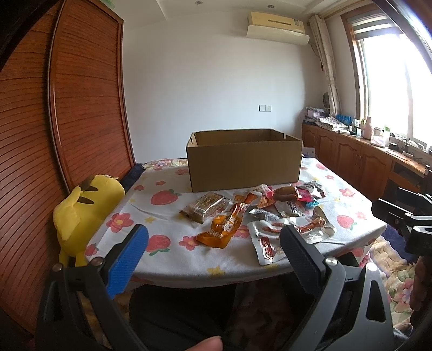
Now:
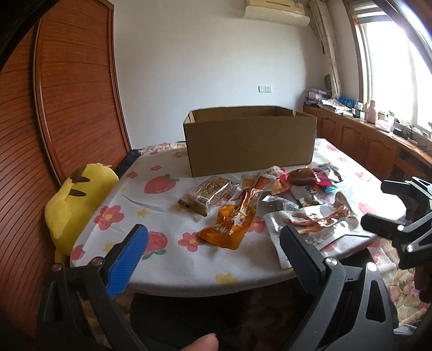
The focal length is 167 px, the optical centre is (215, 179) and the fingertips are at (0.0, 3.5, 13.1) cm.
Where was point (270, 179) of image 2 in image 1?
[257, 195]
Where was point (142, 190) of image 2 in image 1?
[148, 201]
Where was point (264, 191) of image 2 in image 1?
[251, 205]
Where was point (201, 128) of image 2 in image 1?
[201, 151]
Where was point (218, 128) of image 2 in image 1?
[216, 152]
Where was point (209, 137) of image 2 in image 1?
[208, 159]
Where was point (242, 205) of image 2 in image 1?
[232, 216]
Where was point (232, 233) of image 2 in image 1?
[222, 237]
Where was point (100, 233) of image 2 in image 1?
[112, 235]
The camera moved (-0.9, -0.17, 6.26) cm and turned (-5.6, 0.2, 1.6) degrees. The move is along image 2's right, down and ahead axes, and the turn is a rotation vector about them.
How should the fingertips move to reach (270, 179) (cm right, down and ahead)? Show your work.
Match in image 1: (257, 195)
Lens distortion: small
With the camera's turn undone = (257, 195) rotated by (5.6, -0.2, -1.6) degrees = (256, 177)
Shift in x = 256 - 270 = -14 px
Pixels from centre = 256 - 215 = 41 px
Depth = (focal length · move right - pixels from centre · move ahead) / shift = (167 · (-0.9) - 41 · 6.26) / (-14) = (-150.3 - 256.66) / (-14) = -406.96 / (-14) = 29.1 cm
Right of the camera ≈ 10.1 cm
Down from the camera ≈ 0.0 cm
From the fingertips = (right, down, depth) - fingertips = (10.1, 0.0, 29.1) - (0.0, 3.5, 13.1) = (10.1, -3.5, 16.0) cm
If I closed now, would that point be between the fingertips? no
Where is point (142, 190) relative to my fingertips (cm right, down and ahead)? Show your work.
Match in image 1: (148, 201)
Lens distortion: small
With the camera's turn undone = (148, 201) rotated by (5.6, -0.2, -1.6) degrees = (148, 186)
Shift in x = 148 - 142 = 6 px, too small to triangulate
Depth by eye ≈ 34.2 cm
Right of the camera ≈ -16.1 cm
Down from the camera ≈ 2.4 cm
From the fingertips = (right, down, depth) - fingertips = (-16.1, 2.4, 34.2) - (0.0, 3.5, 13.1) = (-16.1, -1.1, 21.1) cm
If I closed now, would that point be between the fingertips? no
